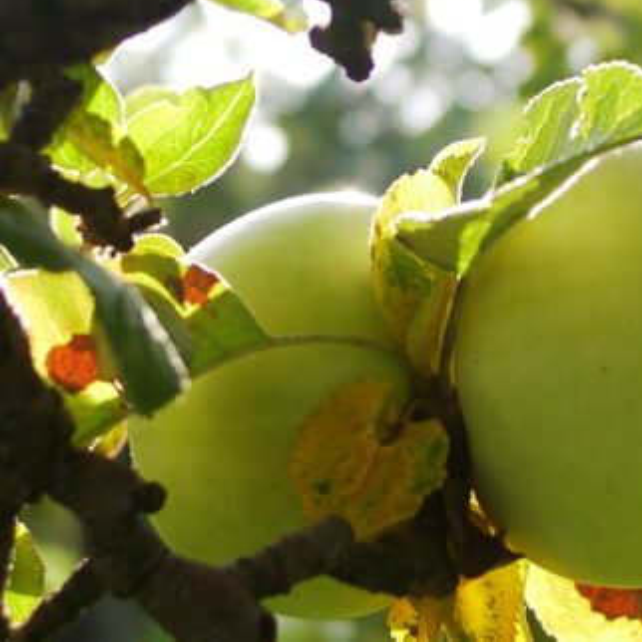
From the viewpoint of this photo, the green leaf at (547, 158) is 0.40 meters away.
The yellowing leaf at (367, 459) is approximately 0.03 meters in width.
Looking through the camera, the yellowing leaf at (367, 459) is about 0.39 meters away.
